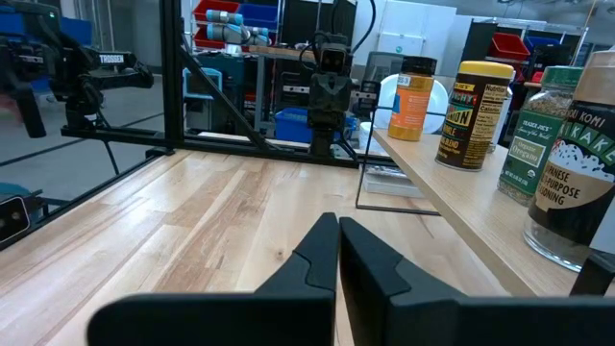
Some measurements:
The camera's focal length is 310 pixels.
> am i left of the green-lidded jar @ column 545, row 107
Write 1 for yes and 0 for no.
1
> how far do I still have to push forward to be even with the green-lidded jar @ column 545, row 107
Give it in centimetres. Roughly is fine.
Roughly 15 cm ahead of the tips.
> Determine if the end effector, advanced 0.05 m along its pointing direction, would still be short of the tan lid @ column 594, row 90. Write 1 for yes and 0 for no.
1
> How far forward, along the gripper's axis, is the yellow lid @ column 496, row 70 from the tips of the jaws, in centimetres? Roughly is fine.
Roughly 21 cm ahead of the tips.
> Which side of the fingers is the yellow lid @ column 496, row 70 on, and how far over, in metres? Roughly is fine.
That's 0.17 m right.
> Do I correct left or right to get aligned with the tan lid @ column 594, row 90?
For the tan lid @ column 594, row 90, it's right.
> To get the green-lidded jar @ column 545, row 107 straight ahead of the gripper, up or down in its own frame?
Move up.
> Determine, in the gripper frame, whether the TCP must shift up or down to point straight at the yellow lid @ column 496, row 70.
It's up in the gripper's frame.
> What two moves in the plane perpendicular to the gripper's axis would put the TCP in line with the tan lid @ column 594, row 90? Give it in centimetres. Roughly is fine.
Move 13 cm right and 4 cm up.
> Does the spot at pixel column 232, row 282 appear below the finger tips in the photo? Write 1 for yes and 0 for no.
1.
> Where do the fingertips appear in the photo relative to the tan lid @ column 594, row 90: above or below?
The fingertips appear below the tan lid @ column 594, row 90 in the photo.
